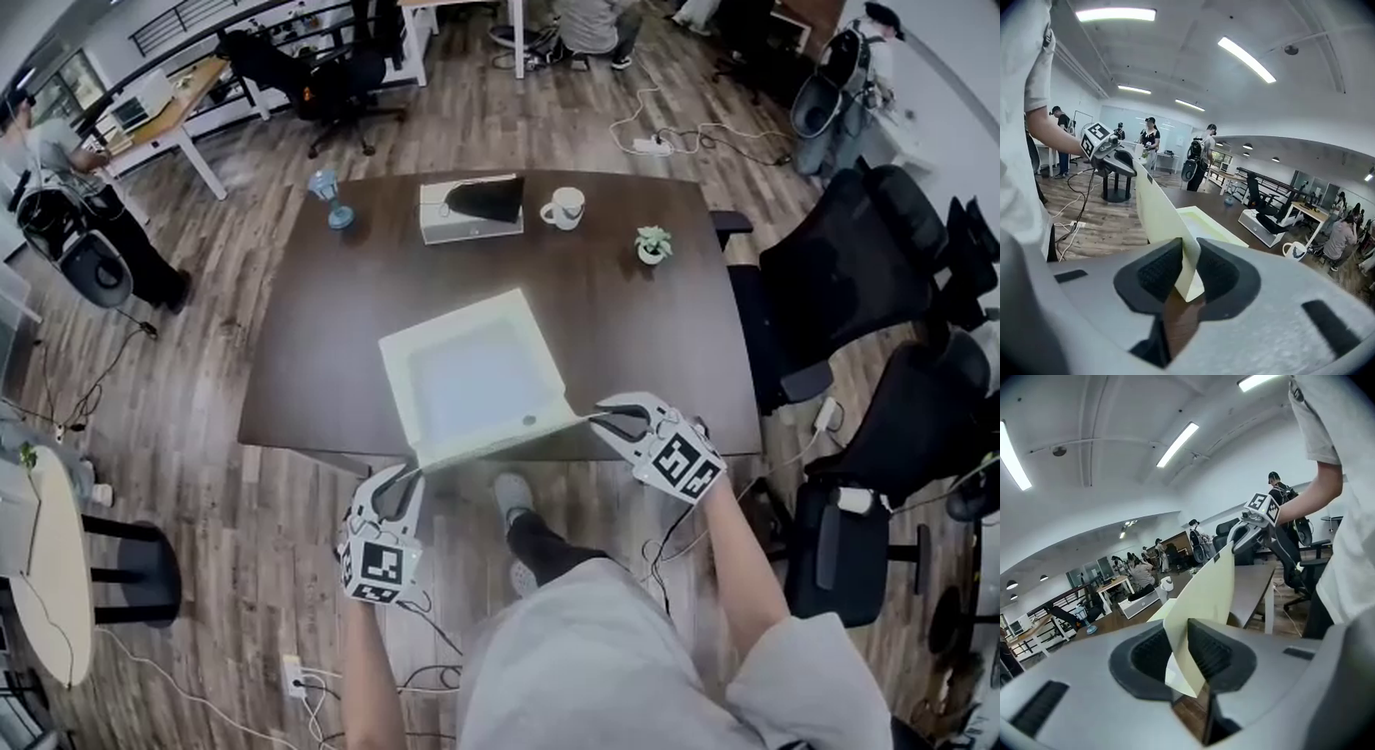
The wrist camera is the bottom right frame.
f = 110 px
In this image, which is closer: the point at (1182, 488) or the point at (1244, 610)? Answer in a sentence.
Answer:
The point at (1244, 610) is closer to the camera.
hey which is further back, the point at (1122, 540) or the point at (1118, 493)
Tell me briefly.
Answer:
Probably the point at (1122, 540).
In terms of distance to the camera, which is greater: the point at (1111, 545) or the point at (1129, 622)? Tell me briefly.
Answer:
Probably the point at (1111, 545).
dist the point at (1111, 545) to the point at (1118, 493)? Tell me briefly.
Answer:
Estimated: 9.6 feet.
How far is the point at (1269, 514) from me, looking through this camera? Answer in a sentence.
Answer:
I'd estimate 0.8 feet.
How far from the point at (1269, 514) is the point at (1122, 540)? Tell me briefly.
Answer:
Around 18.0 feet, point to point.
